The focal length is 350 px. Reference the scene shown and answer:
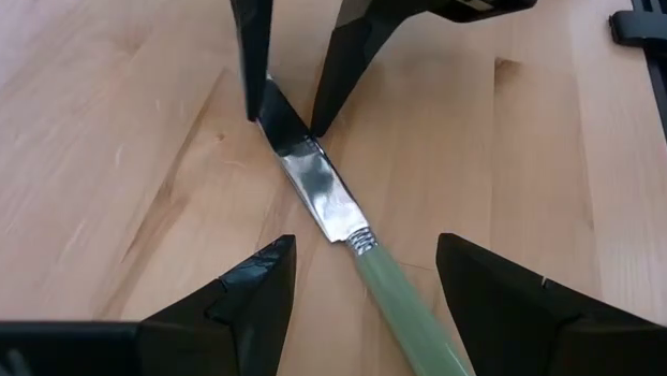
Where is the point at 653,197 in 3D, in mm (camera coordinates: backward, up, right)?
(-160, -4, 150)

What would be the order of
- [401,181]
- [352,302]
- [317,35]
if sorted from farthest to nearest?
1. [317,35]
2. [401,181]
3. [352,302]

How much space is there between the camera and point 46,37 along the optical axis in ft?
0.60

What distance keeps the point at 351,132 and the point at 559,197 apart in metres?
0.10

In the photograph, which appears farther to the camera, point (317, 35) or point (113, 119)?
point (317, 35)

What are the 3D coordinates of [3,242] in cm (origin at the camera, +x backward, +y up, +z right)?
(-12.9, -2.0, -12.4)

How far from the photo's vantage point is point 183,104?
16.7cm

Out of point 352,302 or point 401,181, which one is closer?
point 352,302

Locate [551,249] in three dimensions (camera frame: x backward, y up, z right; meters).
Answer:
(-0.143, -0.026, 0.091)

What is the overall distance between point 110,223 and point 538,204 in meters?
0.18

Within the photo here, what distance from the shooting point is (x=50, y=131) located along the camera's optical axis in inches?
6.08

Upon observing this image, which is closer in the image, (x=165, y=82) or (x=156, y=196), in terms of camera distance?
(x=156, y=196)

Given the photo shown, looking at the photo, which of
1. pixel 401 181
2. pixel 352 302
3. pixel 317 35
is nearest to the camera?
pixel 352 302

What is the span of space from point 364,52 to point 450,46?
3.27 inches

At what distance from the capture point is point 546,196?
156 millimetres

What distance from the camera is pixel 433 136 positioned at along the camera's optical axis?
0.551 feet

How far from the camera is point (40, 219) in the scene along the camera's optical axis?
0.441 feet

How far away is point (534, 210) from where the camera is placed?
0.15 meters

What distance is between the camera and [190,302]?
0.208ft

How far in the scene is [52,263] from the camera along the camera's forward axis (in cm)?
12.7

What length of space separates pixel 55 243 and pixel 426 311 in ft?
0.47

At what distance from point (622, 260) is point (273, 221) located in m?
0.15

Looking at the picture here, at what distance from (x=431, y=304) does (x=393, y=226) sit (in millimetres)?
34
